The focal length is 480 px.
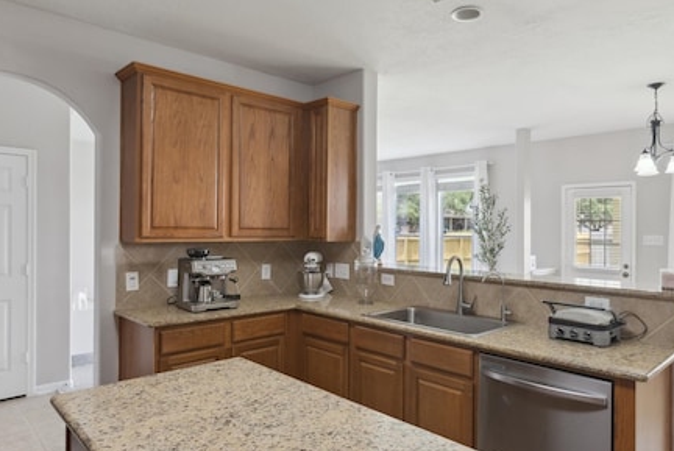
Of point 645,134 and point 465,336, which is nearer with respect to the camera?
point 465,336

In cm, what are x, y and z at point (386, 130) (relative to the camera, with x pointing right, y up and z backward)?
(62, 117, -601)

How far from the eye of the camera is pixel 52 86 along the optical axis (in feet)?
9.62

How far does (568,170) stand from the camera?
6.25 metres

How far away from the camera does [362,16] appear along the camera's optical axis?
2.82 m

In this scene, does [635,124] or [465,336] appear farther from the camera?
[635,124]

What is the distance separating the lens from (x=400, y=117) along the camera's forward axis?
5.33 metres

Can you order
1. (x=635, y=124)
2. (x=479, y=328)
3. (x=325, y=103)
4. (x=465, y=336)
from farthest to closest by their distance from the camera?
(x=635, y=124)
(x=325, y=103)
(x=479, y=328)
(x=465, y=336)

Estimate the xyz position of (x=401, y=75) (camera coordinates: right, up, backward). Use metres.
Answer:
(0.52, 1.18, -3.88)

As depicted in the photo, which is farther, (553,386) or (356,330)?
(356,330)

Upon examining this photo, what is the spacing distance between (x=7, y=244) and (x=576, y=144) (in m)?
6.32

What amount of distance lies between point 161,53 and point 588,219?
5.29 meters

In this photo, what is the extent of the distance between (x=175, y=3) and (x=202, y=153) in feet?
2.83

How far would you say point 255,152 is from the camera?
11.4ft

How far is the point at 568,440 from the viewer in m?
1.88

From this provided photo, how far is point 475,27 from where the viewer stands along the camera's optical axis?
9.63ft

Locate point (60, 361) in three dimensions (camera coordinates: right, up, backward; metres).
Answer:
(-2.42, -1.20, -4.30)

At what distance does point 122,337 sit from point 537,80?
364cm

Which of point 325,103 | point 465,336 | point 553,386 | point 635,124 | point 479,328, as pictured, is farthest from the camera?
point 635,124

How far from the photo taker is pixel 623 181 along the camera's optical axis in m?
5.69

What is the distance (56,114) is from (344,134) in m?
2.56

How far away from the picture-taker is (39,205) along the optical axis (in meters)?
4.27

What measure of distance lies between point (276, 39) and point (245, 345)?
197 centimetres
